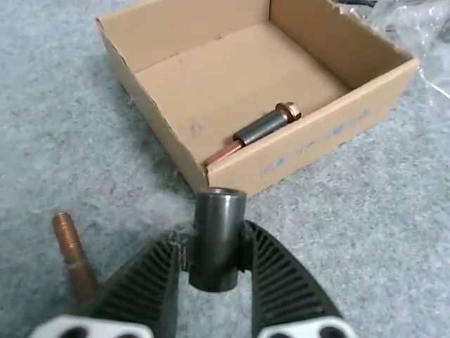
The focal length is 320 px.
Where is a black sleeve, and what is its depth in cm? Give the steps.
Position in the image: (216, 229)
Opposite edges: (192, 236), (241, 243)
Span in the image = sqrt((241 - 192)^2 + (243 - 236)^2) = 49 px
Physical span: about 1.9 cm
Distance = focal length * physical span / span in the image = 320 * 1.9 / 49 = 12.4 cm
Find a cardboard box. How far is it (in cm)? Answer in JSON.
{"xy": [162, 49], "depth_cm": 25.7}
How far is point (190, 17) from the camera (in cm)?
25.1
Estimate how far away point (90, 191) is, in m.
0.20
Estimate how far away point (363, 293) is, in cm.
16.8
